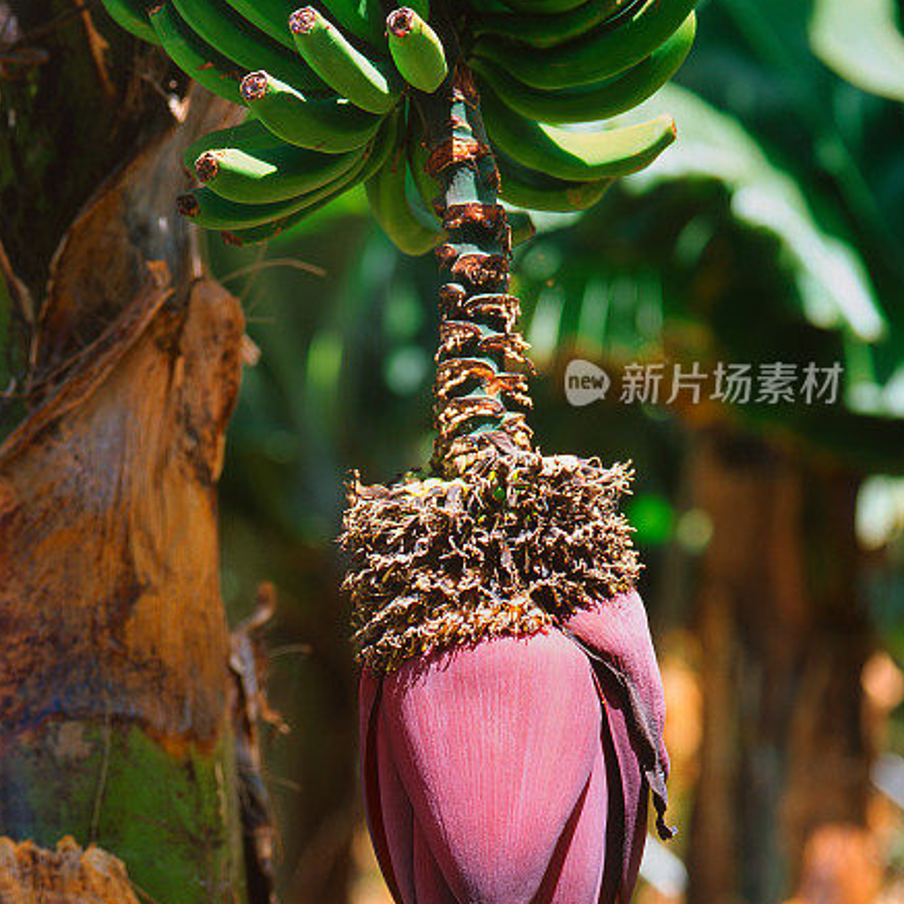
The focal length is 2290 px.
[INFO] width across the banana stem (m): 0.04
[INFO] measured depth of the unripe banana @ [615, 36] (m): 1.48
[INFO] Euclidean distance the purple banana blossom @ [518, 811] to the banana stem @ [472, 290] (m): 0.32
